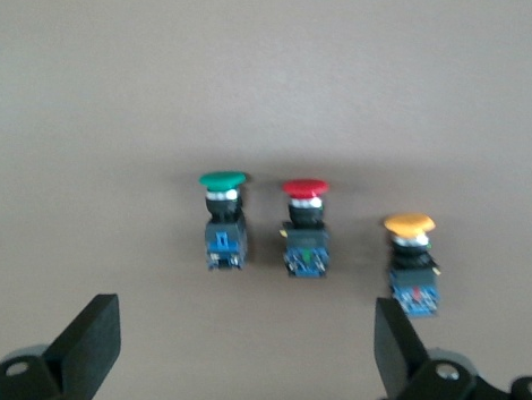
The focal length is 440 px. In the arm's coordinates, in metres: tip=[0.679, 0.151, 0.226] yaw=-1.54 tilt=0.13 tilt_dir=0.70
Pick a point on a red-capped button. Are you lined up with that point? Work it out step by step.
Red-capped button: pixel (301, 189)
Where the gripper would land: (286, 211)
Gap right in the picture ≈ 0.015 m
Gap up in the picture ≈ 0.024 m
Picture right, in the arm's axes = (cos(yaw), sin(yaw)) = (cos(-1.54), sin(-1.54)) = (0.031, -1.000)
Picture up, in the arm's axes = (-sin(yaw), cos(yaw)) = (1.000, 0.031)
Move = gap right × picture right + gap up × picture up = 0.015 × (0.031, -1.000) + 0.024 × (1.000, 0.031) = (0.024, -0.014) m
New position = tip + move = (0.679, 0.151) + (0.024, -0.014) = (0.703, 0.137) m
Distance to move = √(0.024² + (-0.014)²) = 0.028 m
Lined up (within 0.02 m)? 0.028 ≥ 0.02, so no
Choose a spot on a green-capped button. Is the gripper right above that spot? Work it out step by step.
Green-capped button: pixel (217, 181)
Where the gripper would land: (286, 211)
Gap right in the picture ≈ -0.052 m
Gap up in the picture ≈ 0.031 m
Picture right, in the arm's axes = (cos(yaw), sin(yaw)) = (cos(-1.54), sin(-1.54)) = (0.031, -1.000)
Picture up, in the arm's axes = (-sin(yaw), cos(yaw)) = (1.000, 0.031)
Move = gap right × picture right + gap up × picture up = -0.052 × (0.031, -1.000) + 0.031 × (1.000, 0.031) = (0.029, 0.053) m
New position = tip + move = (0.679, 0.151) + (0.029, 0.053) = (0.708, 0.204) m
Distance to move = √(0.029² + 0.053²) = 0.060 m
Lined up (within 0.02 m)? 0.060 ≥ 0.02, so no
